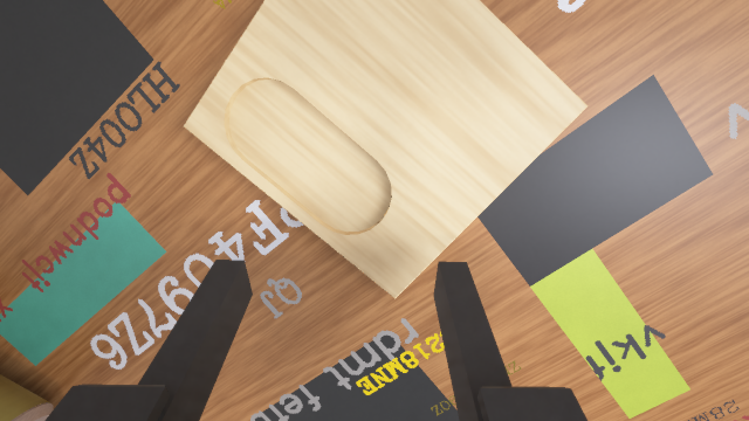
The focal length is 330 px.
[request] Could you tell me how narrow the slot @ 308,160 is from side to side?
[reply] 0.04 m
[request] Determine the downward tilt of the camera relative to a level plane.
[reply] 75 deg
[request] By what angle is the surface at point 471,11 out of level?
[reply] 0 deg
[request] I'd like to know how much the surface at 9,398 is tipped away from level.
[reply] 63 deg
